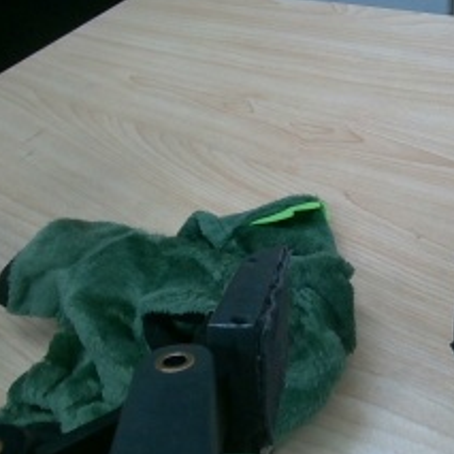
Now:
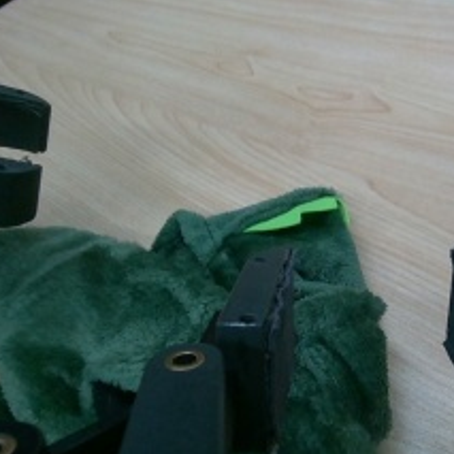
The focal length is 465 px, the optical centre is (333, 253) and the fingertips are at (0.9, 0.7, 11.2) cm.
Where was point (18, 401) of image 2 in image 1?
[88, 332]
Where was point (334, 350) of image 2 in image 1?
[317, 290]
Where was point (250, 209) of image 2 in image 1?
[253, 210]
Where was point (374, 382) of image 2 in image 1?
[344, 311]
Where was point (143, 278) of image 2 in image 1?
[176, 252]
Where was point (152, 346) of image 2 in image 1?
[187, 292]
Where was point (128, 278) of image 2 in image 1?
[164, 253]
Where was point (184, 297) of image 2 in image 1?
[208, 263]
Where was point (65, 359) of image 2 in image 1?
[121, 305]
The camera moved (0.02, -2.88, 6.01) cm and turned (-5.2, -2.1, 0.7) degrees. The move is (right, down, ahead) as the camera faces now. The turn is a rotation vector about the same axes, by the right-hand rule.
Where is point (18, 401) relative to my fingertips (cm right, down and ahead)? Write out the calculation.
In image 1: (88, 332)
Lens distortion: small
With the camera's turn undone = (88, 332) rotated by (5.2, 2.1, -0.7) degrees = (113, 291)
Shift in y = 291 - 401 = -110 px
Pixels from centre = 291 - 253 = 38 px
Depth = (focal length × move down - pixels from centre × move ahead) / shift = (465 × (-2.88) - 38 × 6.01) / (-110) = (-1339.2 - 228.38) / (-110) = -1567.58 / (-110) = 14.3 cm
Right of the camera = (x - centre x) × depth / focal length = (18 - 333) × 14.3 / 465 = -9.7 cm
Down from the camera = (y - centre y) × depth / focal length = (401 - 253) × 14.3 / 465 = 4.6 cm
From the fingertips = (right, down, depth) - fingertips = (-9.7, 4.6, 14.3) - (0.9, 0.7, 11.2) = (-10.6, 3.9, 3.1) cm
Between the fingers? no
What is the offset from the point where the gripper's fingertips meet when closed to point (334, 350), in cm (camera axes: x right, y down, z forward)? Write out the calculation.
In image 1: (317, 290)
Lens distortion: small
With the camera's turn undone = (317, 290) rotated by (5.2, 2.1, -0.7) degrees = (334, 248)
Shift in y = 248 - 350 = -102 px
Pixels from centre = 248 - 253 = -5 px
Depth = (focal length × move down - pixels from centre × move ahead) / shift = (465 × (-2.88) - (-5) × 6.01) / (-102) = (-1339.2 - (-30.05)) / (-102) = -1309.15 / (-102) = 12.8 cm
Right of the camera = (x - centre x) × depth / focal length = (334 - 333) × 12.8 / 465 = 0.0 cm
Down from the camera = (y - centre y) × depth / focal length = (350 - 253) × 12.8 / 465 = 2.7 cm
From the fingertips = (right, down, depth) - fingertips = (0.0, 2.7, 12.8) - (0.9, 0.7, 11.2) = (-0.9, 2.0, 1.6) cm
Between the fingers? no
